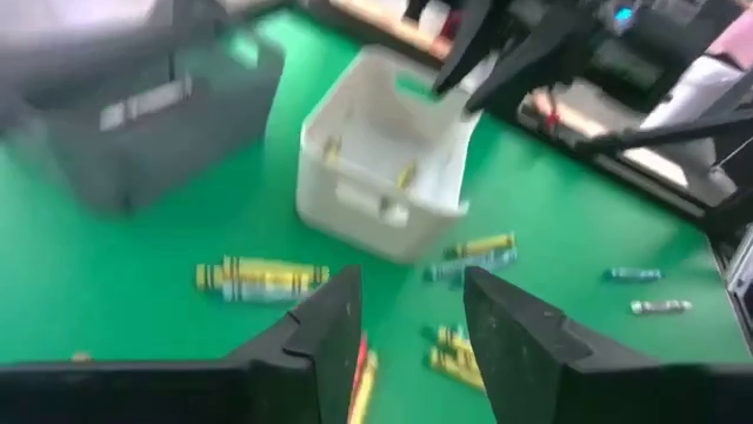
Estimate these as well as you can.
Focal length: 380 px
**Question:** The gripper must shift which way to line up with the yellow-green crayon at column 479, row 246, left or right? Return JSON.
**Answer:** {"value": "right"}

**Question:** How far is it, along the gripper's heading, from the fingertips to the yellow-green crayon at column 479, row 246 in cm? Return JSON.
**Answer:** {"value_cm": 24.5}

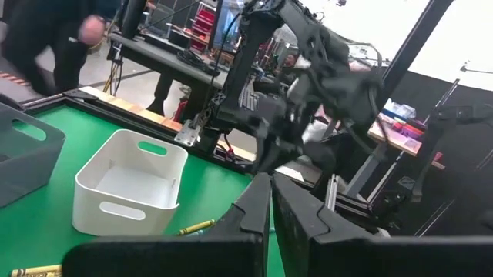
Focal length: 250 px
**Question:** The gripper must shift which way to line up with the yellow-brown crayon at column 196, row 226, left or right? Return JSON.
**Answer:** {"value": "left"}

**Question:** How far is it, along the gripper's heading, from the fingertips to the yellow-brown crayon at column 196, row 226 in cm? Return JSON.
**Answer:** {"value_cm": 26.2}

